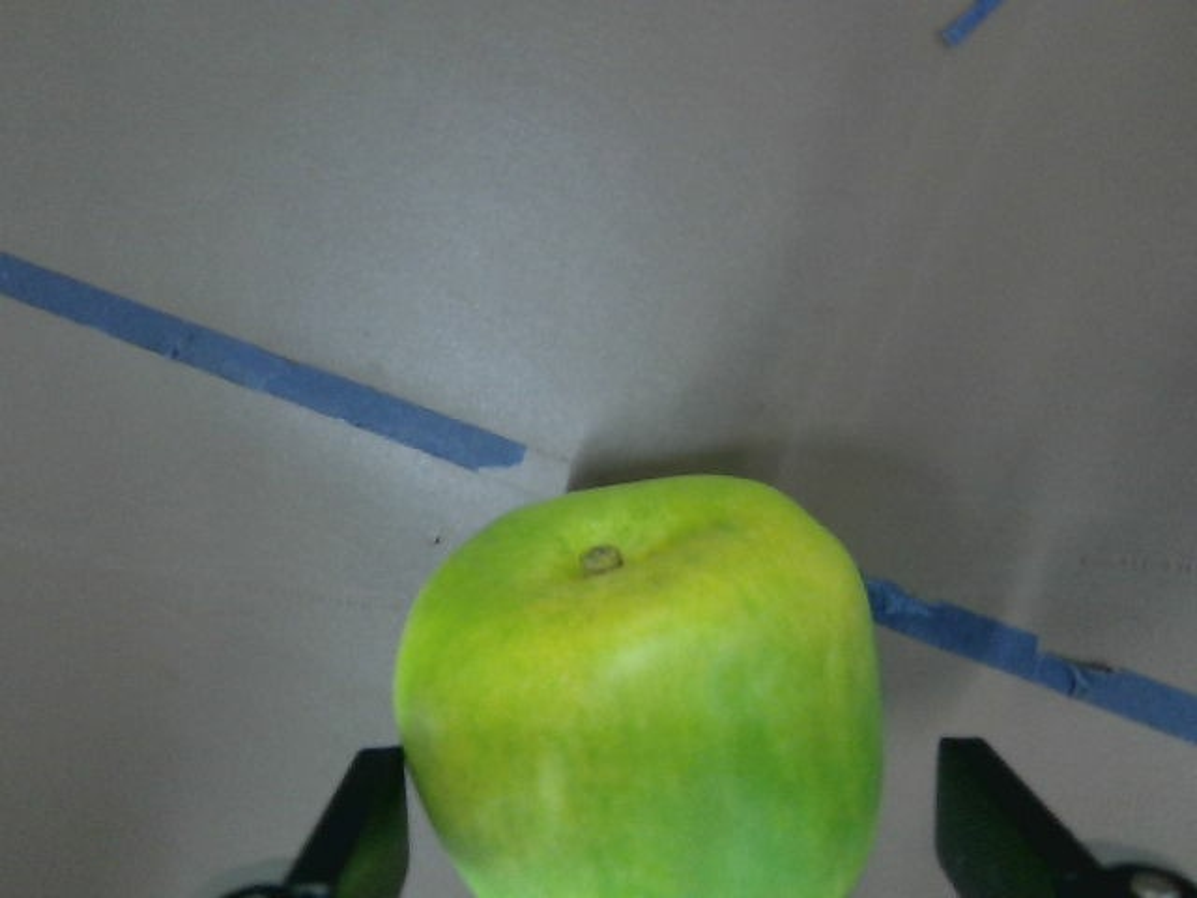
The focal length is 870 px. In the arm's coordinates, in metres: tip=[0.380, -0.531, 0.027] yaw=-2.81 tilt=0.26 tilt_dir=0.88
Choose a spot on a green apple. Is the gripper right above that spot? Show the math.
Green apple: at (638, 696)
Going straight down, the gripper lands at: (689, 675)
Offset right in the picture: about 0.002 m
Offset up in the picture: about 0.035 m (measured in the arm's xy plane; from this camera angle, the point appears below the landing spot)
Picture right, in the arm's axes = (cos(yaw), sin(yaw)) = (cos(-2.81), sin(-2.81)) = (-0.946, -0.326)
Picture up, in the arm's axes = (-sin(yaw), cos(yaw)) = (0.326, -0.946)
Move = offset right * picture right + offset up * picture up = 0.002 * (-0.946, -0.326) + 0.035 * (0.326, -0.946) = (0.010, -0.034) m
Target = tip + move = (0.380, -0.531) + (0.010, -0.034) = (0.390, -0.565) m
Distance to move = sqrt(0.010^2 + (-0.034)^2) = 0.035 m
Lined up (within 0.02 m)? 0.035 >= 0.02, so no
